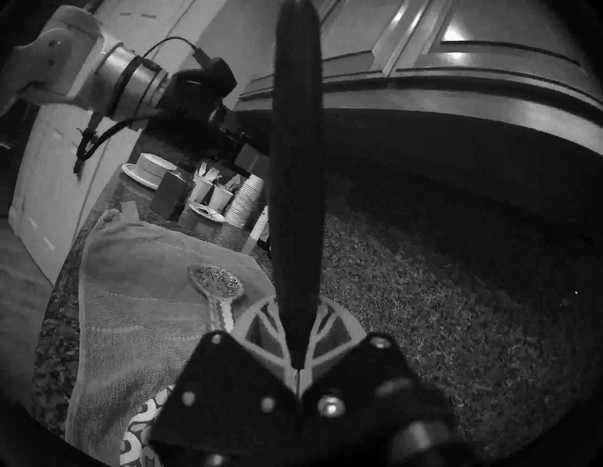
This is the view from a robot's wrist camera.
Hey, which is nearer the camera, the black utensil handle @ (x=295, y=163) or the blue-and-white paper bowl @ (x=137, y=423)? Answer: black utensil handle
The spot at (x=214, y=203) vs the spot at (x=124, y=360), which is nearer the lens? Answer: spot at (x=124, y=360)
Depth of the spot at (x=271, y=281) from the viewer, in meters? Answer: 0.64
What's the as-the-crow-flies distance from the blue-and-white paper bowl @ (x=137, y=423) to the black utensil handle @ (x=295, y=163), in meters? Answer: 0.19
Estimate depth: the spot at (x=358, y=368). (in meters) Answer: 0.06
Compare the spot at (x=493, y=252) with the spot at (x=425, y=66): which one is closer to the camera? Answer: spot at (x=425, y=66)
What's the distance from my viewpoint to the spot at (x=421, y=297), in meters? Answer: 0.51
